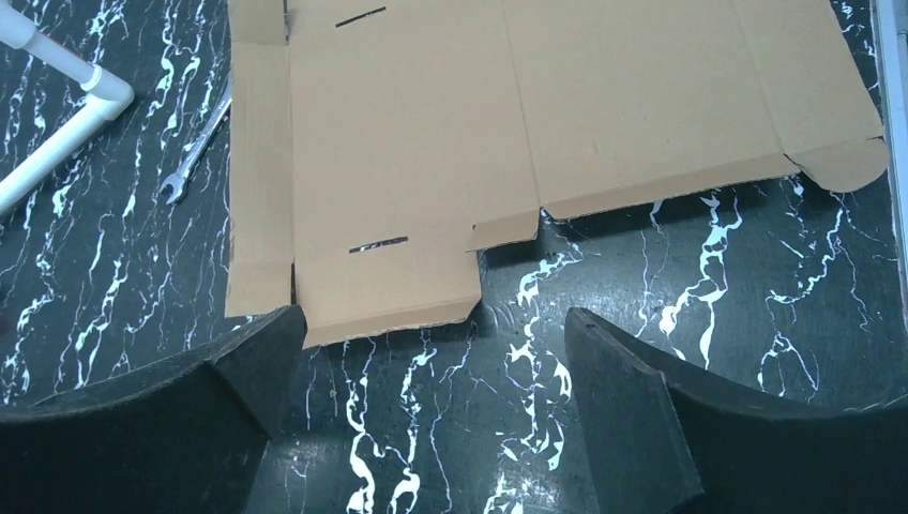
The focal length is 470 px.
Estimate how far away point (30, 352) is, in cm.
53.9
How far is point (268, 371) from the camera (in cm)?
12.2
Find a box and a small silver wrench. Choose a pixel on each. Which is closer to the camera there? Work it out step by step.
Box: at (436, 117), depth ≈ 43.8 cm
Small silver wrench: at (178, 177), depth ≈ 51.9 cm
Depths: 43.8 < 51.9
Closer to the camera: box
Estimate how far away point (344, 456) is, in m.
0.395
